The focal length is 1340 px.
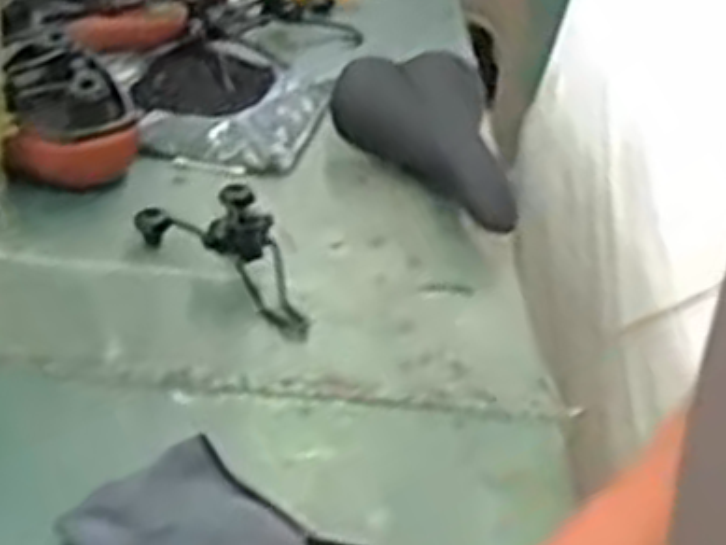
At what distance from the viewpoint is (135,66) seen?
1.445m

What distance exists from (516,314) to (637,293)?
24.3 cm

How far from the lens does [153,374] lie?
1.101 m

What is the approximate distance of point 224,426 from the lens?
1063mm

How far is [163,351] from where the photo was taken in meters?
1.127

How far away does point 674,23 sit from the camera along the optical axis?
144.3 cm

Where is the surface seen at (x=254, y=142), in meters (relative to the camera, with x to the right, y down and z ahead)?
(-0.112, -0.134, 1.382)

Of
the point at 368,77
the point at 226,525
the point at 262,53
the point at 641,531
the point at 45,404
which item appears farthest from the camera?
the point at 262,53

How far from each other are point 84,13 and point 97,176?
0.272 meters

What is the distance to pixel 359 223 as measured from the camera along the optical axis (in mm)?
1296

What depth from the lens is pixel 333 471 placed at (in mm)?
1039

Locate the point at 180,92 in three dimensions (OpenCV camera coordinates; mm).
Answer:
(-195, -193, 1423)

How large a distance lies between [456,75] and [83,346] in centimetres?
52.4

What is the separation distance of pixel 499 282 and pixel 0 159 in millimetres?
482

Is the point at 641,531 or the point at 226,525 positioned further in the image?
the point at 226,525

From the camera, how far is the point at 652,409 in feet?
4.186

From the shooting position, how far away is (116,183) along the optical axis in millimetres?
1295

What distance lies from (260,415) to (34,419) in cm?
17.9

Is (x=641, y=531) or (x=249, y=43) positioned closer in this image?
(x=641, y=531)

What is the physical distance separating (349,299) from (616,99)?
1.401ft

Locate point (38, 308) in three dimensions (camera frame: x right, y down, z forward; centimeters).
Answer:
(-28.1, 3.3, 114.7)

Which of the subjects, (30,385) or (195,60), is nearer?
(30,385)

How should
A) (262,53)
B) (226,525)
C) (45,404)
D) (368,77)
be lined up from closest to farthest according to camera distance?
(226,525) < (45,404) < (368,77) < (262,53)
